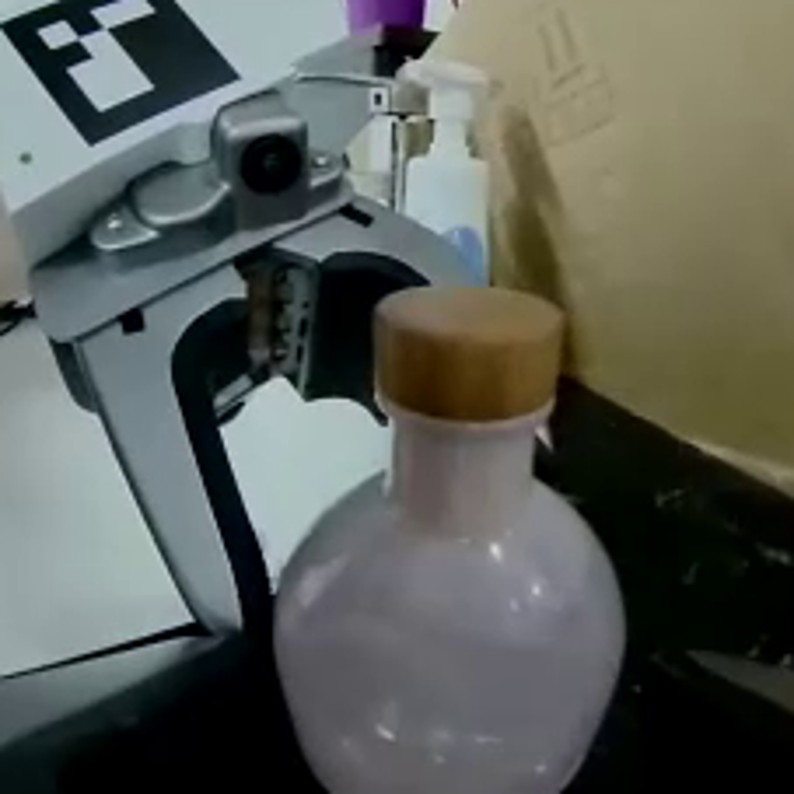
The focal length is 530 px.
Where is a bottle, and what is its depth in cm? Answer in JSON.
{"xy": [442, 641], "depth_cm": 6.3}
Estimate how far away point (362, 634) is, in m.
0.065
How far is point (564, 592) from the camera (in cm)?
6.7
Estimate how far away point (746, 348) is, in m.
0.208
